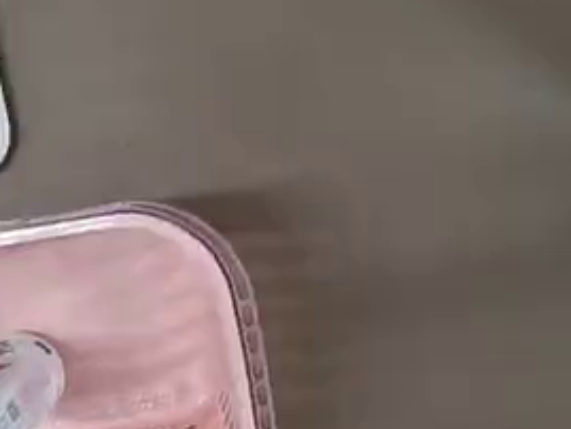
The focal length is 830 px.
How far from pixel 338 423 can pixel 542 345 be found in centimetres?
16.2

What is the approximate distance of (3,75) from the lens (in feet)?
1.91

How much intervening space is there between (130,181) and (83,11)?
123mm

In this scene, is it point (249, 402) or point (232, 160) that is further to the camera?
point (232, 160)

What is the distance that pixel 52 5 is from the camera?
1.900ft

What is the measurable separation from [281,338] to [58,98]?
0.24 meters

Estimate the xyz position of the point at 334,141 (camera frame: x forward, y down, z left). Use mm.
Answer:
(602, -51, -33)

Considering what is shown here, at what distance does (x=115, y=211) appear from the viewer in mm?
426

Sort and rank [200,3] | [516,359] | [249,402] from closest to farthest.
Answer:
[249,402]
[200,3]
[516,359]

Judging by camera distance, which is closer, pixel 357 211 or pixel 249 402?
pixel 249 402

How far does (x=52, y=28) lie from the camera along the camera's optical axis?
58.1 centimetres

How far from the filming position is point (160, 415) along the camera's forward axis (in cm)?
60.5

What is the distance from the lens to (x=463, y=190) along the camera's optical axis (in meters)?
0.61

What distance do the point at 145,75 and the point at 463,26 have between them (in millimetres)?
225

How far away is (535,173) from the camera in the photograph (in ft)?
2.02

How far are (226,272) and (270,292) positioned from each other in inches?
7.21

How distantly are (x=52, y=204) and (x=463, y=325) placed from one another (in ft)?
1.04

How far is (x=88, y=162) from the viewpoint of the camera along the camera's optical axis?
1.936 feet

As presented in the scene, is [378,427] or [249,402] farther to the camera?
[378,427]

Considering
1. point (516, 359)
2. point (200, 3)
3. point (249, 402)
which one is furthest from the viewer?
point (516, 359)

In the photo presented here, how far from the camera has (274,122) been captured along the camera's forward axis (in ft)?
1.96

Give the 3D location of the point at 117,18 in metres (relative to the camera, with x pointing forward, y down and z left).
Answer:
(0.583, -0.137, 0.119)

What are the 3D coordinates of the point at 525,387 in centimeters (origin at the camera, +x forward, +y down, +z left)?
(62.8, 13.1, -17.8)
